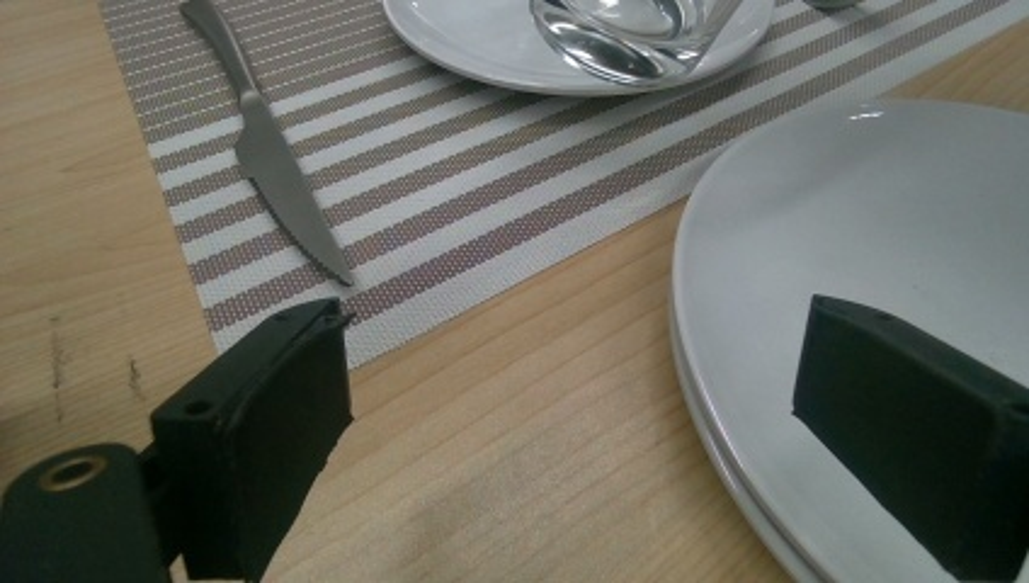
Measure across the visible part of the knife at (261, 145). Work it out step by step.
Physical span ≈ 1.9 cm
Edge pixels: (239, 157), (283, 135)
Apparent span = √((283 − 239)² + (157 − 135)²) = 49 px
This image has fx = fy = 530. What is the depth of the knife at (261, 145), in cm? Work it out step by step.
Depth = focal length × physical span / apparent span = 530 × 1.9 / 49 = 20.6 cm
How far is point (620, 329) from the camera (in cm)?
17.1
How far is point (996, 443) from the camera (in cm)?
6.1
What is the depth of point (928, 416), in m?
0.069
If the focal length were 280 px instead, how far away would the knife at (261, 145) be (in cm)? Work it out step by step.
Depth = focal length × physical span / apparent span = 280 × 1.9 / 49 = 10.9 cm
